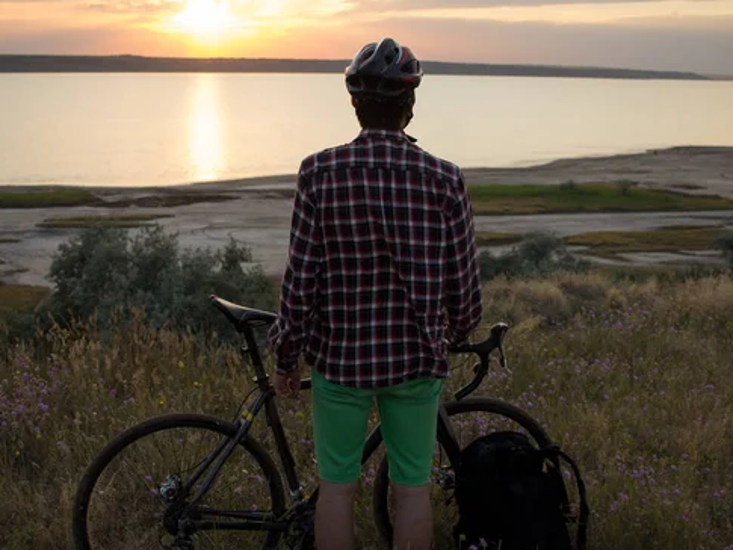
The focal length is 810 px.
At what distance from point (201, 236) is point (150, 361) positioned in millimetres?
26513

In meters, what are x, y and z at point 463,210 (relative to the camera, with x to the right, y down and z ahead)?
(0.35, -0.23, 2.95)

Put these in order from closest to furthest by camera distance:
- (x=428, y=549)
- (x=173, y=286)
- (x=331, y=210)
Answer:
(x=331, y=210)
(x=428, y=549)
(x=173, y=286)

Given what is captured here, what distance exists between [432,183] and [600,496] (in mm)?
2595

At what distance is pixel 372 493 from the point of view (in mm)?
4309

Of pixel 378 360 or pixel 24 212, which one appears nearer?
pixel 378 360

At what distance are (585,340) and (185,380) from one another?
418 centimetres

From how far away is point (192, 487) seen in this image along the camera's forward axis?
358 centimetres

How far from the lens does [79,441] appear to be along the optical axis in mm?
4908

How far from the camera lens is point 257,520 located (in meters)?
3.74

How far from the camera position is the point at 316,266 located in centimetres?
294

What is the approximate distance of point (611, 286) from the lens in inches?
561

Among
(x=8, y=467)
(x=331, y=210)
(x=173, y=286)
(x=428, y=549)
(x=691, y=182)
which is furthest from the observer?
(x=691, y=182)

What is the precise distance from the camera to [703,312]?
31.8 feet

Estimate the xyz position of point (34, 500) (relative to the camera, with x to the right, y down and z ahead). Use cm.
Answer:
(-181, 123, 434)

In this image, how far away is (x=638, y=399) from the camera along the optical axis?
6.41 meters

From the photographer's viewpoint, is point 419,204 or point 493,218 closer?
point 419,204

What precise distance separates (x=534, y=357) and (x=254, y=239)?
80.7 ft

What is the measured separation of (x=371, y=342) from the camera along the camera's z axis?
9.62ft

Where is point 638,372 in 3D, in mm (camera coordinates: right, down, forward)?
(2466, 884, 7352)

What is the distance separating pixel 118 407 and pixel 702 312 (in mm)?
7047

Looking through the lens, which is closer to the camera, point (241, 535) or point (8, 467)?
point (241, 535)

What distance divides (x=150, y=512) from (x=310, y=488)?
925 mm
